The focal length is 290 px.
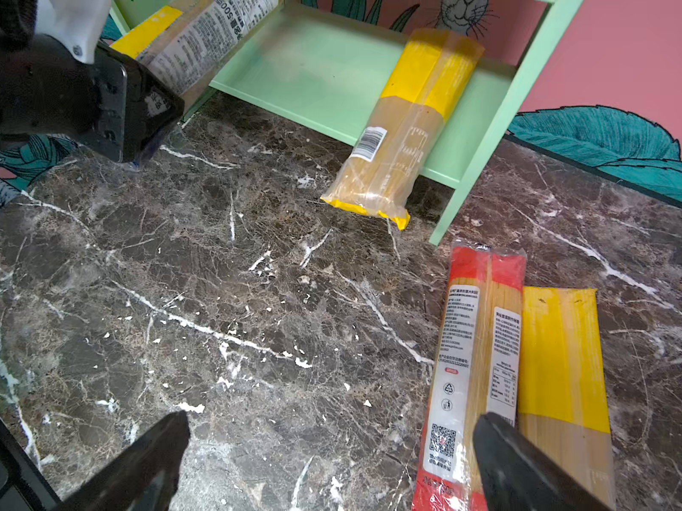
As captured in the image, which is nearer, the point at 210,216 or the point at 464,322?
the point at 464,322

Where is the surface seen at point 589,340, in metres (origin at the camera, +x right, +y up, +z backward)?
(0.269, -0.087, -0.321)

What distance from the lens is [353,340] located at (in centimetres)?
35.1

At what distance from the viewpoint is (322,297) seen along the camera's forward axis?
37.5 cm

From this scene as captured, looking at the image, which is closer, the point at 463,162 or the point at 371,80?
the point at 463,162

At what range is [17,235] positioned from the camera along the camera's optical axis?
423 millimetres

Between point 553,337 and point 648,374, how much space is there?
120 millimetres

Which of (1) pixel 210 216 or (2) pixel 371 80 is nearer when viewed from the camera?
(2) pixel 371 80

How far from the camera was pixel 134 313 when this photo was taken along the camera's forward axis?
1.212ft

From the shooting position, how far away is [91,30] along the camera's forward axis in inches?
7.12

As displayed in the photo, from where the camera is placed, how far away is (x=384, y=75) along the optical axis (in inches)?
14.42

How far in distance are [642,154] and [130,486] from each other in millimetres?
651

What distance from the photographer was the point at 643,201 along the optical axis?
43.4 centimetres

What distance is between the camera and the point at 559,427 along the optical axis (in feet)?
0.929

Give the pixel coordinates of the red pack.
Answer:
[472, 376]

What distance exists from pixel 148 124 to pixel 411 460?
1.303 feet

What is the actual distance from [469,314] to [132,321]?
0.423 metres

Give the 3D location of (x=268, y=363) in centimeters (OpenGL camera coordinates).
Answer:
(-8.8, -12.3, -34.0)
